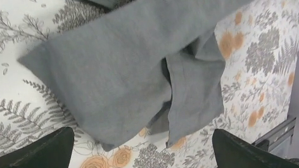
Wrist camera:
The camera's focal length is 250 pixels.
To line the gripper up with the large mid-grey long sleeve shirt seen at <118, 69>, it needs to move 2.3 centimetres to the left.
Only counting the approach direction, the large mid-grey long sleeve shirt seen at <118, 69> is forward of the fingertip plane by 8.7 centimetres.
